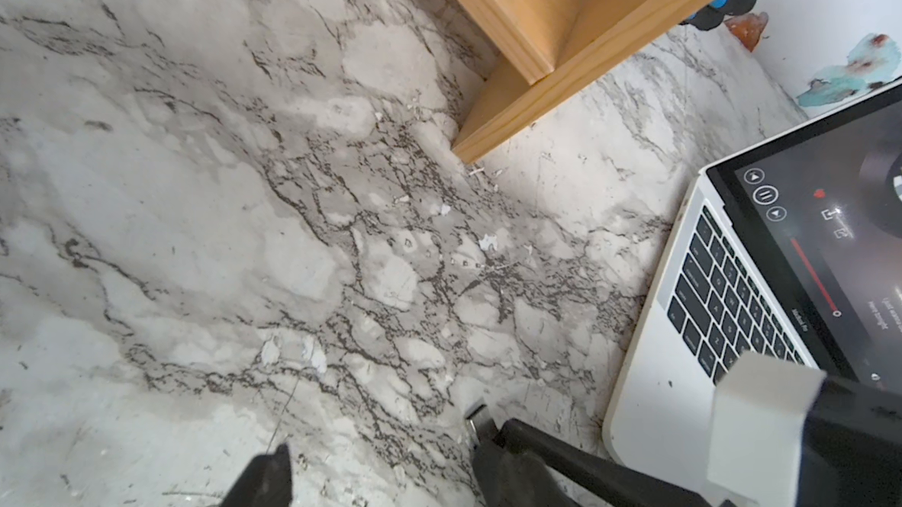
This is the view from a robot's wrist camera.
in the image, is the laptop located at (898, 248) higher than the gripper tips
Yes.
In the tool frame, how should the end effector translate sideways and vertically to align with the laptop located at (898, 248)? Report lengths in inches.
13.3in to the right and 3.9in down.
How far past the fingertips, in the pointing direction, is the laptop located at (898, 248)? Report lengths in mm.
About 227mm.
